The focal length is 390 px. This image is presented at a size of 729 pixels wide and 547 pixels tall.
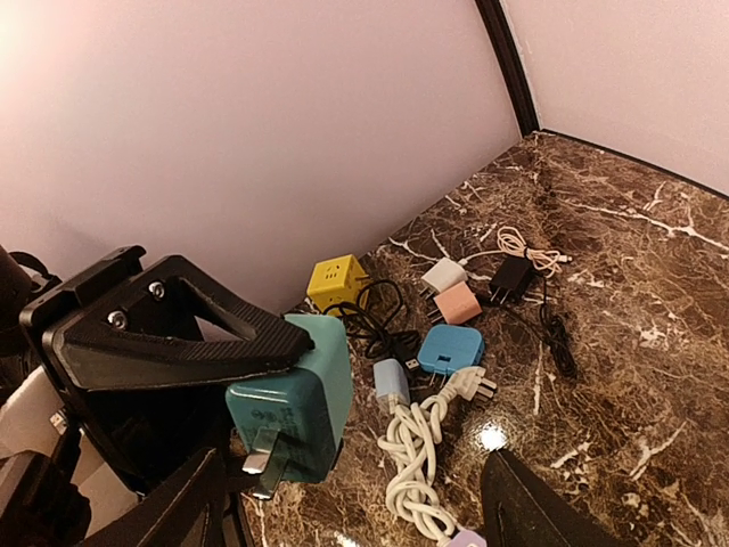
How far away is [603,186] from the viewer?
0.464 m

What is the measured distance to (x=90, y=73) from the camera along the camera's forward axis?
37.8 cm

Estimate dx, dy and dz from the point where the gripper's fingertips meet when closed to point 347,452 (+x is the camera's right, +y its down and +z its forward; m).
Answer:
(-0.006, 0.137, 0.293)

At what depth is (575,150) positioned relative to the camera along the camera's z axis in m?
0.539

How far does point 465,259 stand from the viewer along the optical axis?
48.1cm

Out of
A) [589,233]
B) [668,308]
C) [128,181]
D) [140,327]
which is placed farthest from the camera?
[128,181]

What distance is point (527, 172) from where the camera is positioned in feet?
1.842

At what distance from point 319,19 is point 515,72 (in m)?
0.360

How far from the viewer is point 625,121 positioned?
463 millimetres

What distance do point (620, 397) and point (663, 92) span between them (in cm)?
40.3

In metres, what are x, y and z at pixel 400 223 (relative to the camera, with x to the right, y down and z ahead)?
(0.081, -0.088, 0.667)

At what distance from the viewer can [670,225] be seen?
0.365 meters

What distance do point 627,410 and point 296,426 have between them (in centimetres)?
32.0

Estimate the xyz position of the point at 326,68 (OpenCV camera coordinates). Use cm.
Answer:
(-3.9, -29.5, 50.7)

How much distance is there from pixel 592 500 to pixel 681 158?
472mm

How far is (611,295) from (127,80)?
2.085 ft

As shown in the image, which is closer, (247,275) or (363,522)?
(363,522)

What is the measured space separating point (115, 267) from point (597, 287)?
43.4 centimetres

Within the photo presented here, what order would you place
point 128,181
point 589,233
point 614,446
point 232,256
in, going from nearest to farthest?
1. point 614,446
2. point 589,233
3. point 128,181
4. point 232,256

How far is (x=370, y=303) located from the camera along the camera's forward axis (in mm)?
531

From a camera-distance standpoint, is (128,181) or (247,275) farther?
(247,275)

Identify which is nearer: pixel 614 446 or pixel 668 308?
pixel 614 446

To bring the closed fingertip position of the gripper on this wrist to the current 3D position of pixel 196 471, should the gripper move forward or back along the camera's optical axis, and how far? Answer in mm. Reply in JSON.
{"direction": "back", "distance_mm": 17}

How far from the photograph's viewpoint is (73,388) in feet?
0.350

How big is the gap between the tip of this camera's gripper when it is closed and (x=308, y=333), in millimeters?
43

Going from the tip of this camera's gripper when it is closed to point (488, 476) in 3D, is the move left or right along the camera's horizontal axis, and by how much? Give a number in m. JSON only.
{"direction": "right", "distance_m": 0.036}

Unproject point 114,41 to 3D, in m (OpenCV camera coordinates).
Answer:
(-0.307, -0.299, 0.374)
